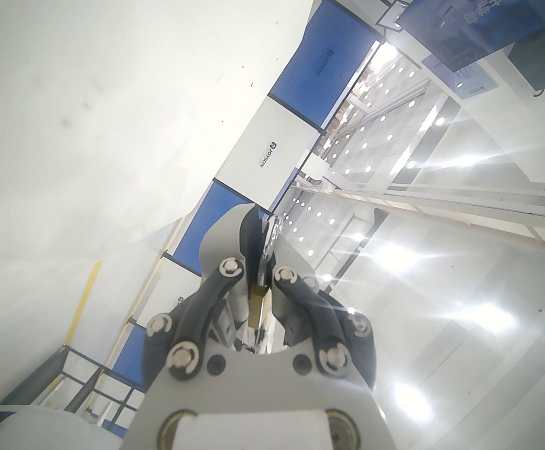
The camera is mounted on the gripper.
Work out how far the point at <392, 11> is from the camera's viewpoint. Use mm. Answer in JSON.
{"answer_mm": 1859}

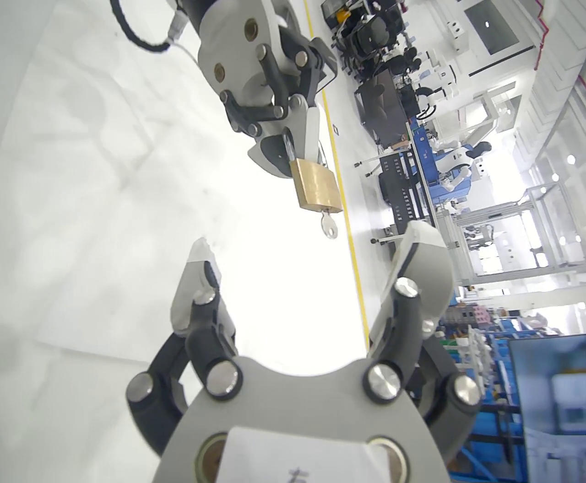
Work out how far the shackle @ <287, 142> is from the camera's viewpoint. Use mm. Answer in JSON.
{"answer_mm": 154}

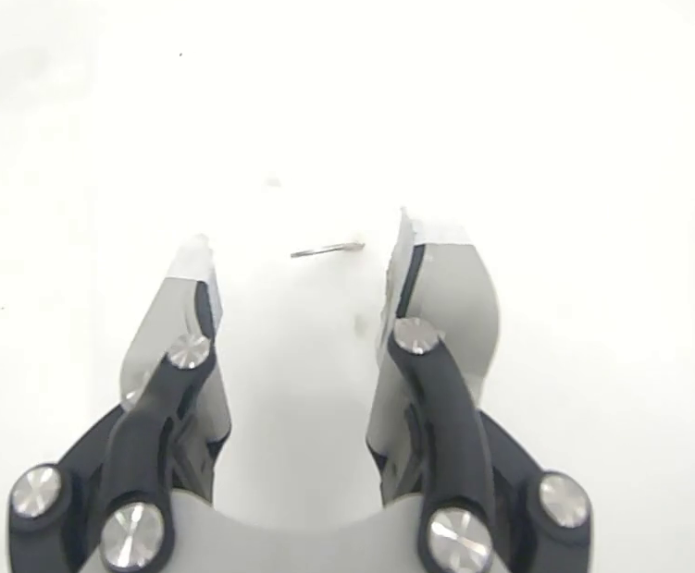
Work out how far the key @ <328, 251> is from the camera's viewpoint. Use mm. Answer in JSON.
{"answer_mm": 164}

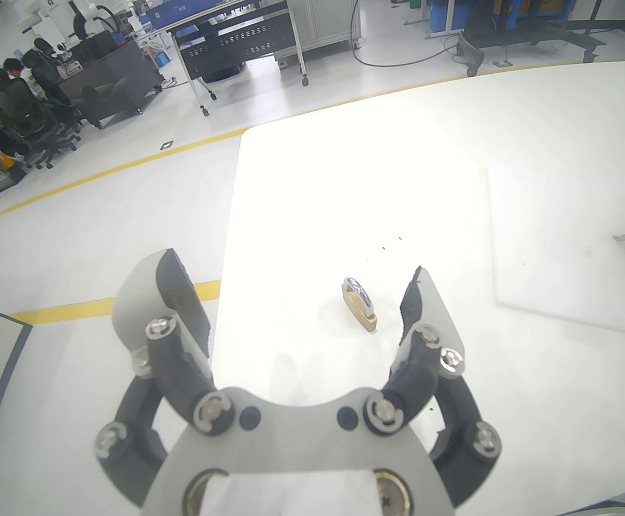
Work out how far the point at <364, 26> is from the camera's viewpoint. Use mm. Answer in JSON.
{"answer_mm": 2778}

